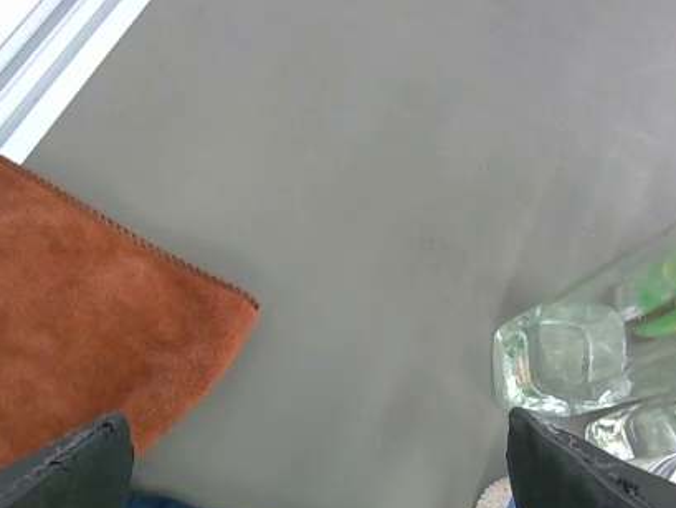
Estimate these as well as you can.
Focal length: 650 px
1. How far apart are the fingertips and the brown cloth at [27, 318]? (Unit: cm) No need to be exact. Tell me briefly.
Approximately 23 centimeters.
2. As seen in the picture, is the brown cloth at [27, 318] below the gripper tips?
No.
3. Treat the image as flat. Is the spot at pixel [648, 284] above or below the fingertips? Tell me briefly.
In the image, the spot at pixel [648, 284] is above the fingertips.
